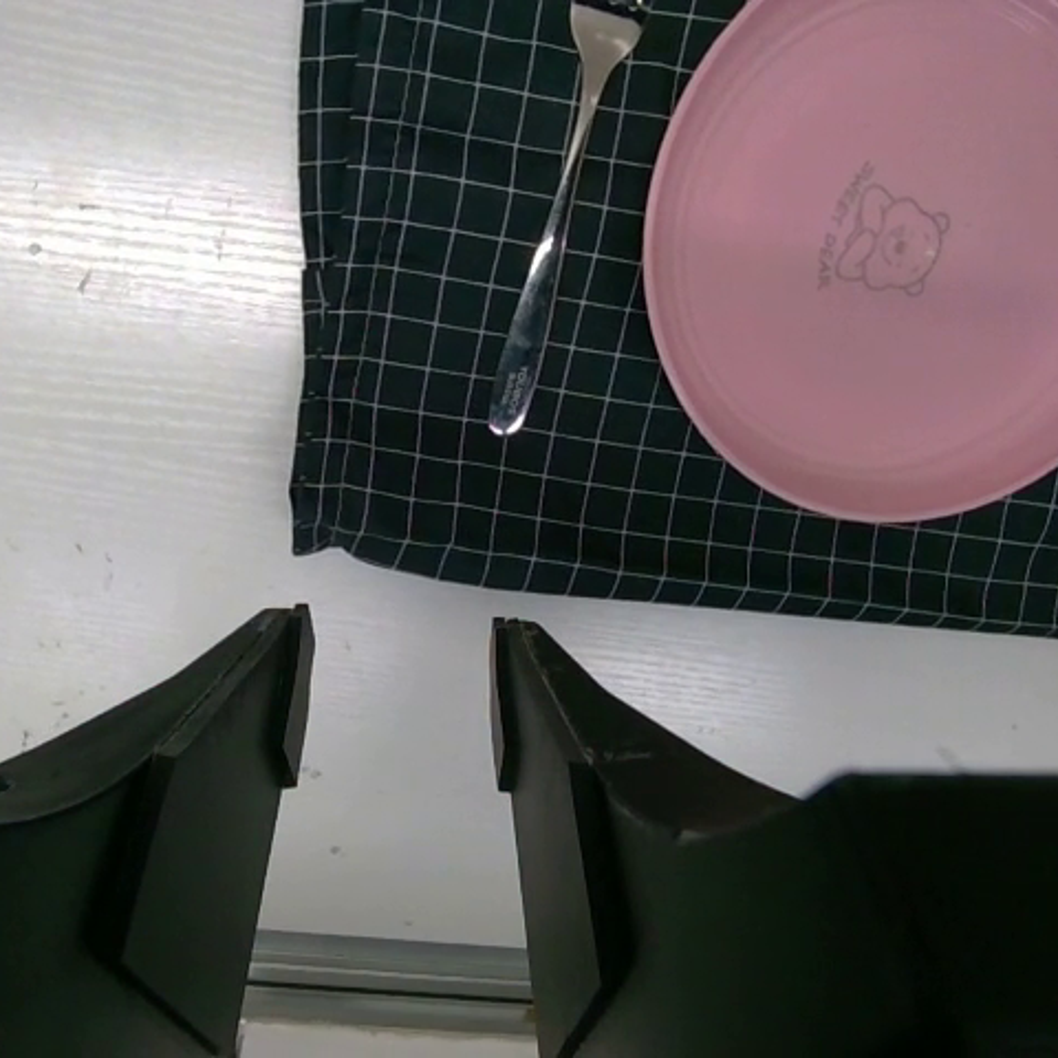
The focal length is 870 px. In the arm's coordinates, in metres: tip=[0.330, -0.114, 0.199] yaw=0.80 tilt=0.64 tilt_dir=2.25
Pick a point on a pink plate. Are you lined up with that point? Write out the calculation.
Pink plate: at (893, 214)
Where the gripper would land if it went straight down: (375, 466)
Gap right in the picture ≈ 0.187 m
Gap up in the picture ≈ 0.089 m
Picture right, in the arm's axes = (cos(yaw), sin(yaw)) = (cos(0.80), sin(0.80)) = (0.697, 0.717)
Picture up, in the arm's axes = (-sin(yaw), cos(yaw)) = (-0.717, 0.697)
Move = gap right · picture right + gap up · picture up = 0.187 · (0.697, 0.717) + 0.089 · (-0.717, 0.697) = (0.067, 0.196) m
Target = tip + move = (0.330, -0.114) + (0.067, 0.196) = (0.397, 0.082) m
Distance to move = √(0.067² + 0.196²) = 0.207 m
Lined up (within 0.02 m)? 0.207 ≥ 0.02, so no
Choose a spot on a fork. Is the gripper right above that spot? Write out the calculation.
Fork: at (602, 34)
Where the gripper would land if it went straight down: (375, 466)
Gap right in the picture ≈ 0.077 m
Gap up in the picture ≈ 0.145 m
Picture right, in the arm's axes = (cos(yaw), sin(yaw)) = (cos(0.80), sin(0.80)) = (0.697, 0.717)
Picture up, in the arm's axes = (-sin(yaw), cos(yaw)) = (-0.717, 0.697)
Move = gap right · picture right + gap up · picture up = 0.077 · (0.697, 0.717) + 0.145 · (-0.717, 0.697) = (-0.050, 0.156) m
Target = tip + move = (0.330, -0.114) + (-0.050, 0.156) = (0.280, 0.042) m
Distance to move = √((-0.050)² + 0.156²) = 0.164 m
Lined up (within 0.02 m)? 0.164 ≥ 0.02, so no
